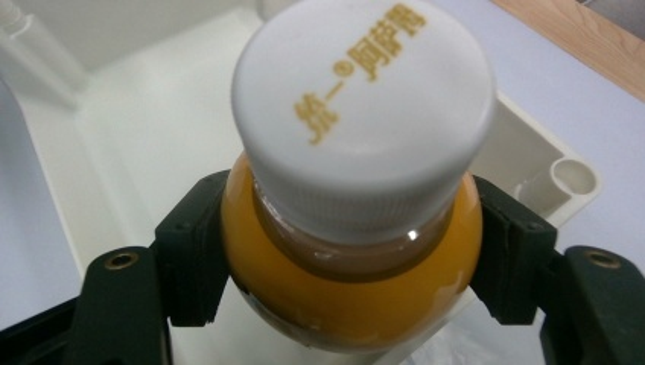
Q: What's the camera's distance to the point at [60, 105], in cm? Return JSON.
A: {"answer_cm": 23.4}
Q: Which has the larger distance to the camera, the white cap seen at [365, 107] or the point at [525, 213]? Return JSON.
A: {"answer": "point at [525, 213]"}
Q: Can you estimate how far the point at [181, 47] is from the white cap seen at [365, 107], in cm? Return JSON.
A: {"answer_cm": 27.5}
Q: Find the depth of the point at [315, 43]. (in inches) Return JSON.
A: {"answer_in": 2.0}
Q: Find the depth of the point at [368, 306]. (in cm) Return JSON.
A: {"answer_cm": 6.9}
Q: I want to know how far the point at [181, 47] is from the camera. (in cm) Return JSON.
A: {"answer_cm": 27.3}
